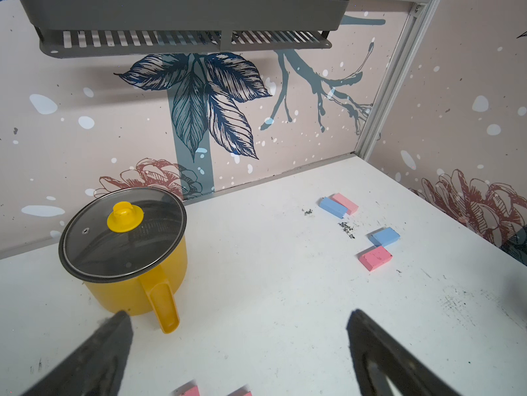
**How far does the arm still need to advance before the fingertips are even with the yellow pot at [132, 288]?**
14.6 cm

**Relative to the gripper, how far over to the left or right is the yellow pot at [132, 288]?**
left by 13.9 cm

